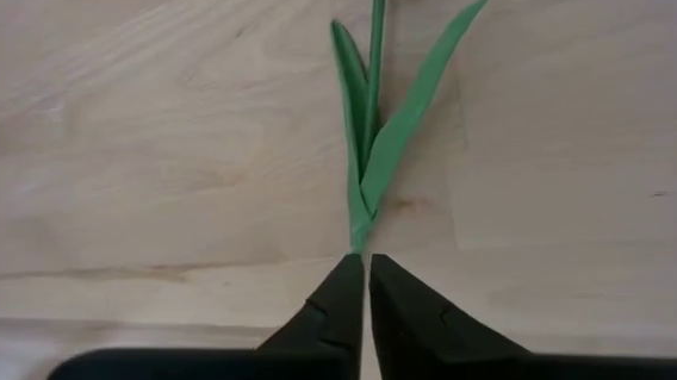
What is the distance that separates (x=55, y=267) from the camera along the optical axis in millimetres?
300

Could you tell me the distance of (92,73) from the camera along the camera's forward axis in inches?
8.45

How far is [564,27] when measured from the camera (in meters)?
0.14

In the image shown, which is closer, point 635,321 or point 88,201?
point 635,321

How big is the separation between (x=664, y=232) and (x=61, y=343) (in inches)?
17.56

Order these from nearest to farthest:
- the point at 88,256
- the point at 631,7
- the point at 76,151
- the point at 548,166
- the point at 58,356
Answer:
the point at 631,7
the point at 548,166
the point at 76,151
the point at 88,256
the point at 58,356

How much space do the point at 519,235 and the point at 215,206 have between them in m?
0.16

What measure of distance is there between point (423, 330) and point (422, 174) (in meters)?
0.12

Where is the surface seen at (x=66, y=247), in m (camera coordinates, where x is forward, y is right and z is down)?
(0.285, -0.206, 0.043)

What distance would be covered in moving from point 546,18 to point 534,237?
0.09 m

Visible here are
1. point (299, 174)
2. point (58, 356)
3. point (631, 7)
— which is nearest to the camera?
point (631, 7)

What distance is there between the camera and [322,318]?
0.216ft

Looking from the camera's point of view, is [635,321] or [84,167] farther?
[84,167]

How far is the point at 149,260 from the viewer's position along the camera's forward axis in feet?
0.84

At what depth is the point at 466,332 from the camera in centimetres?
6.3

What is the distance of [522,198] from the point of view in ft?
0.54

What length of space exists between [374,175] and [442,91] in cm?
4.5

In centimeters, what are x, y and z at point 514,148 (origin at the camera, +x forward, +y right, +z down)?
(15.8, 7.1, -1.7)

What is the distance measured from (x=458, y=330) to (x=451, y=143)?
11.3 centimetres

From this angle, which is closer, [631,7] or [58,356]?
[631,7]

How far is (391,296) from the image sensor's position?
0.08m

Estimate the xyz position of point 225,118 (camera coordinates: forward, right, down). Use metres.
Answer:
(0.196, -0.057, -0.036)

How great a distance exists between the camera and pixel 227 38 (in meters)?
0.18
